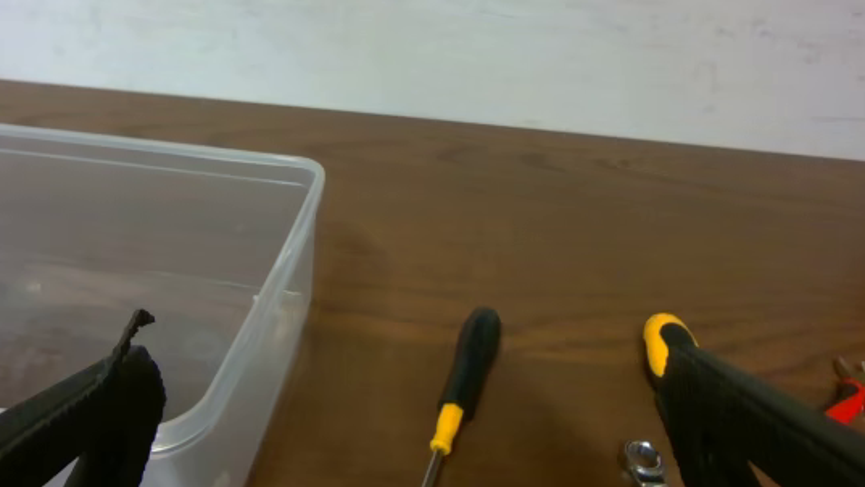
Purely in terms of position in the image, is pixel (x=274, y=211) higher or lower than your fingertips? Higher
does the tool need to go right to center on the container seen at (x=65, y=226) No
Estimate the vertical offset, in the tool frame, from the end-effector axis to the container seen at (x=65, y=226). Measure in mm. 94 mm down
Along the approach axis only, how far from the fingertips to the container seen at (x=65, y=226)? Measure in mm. 240 mm
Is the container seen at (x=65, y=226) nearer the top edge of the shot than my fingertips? Yes
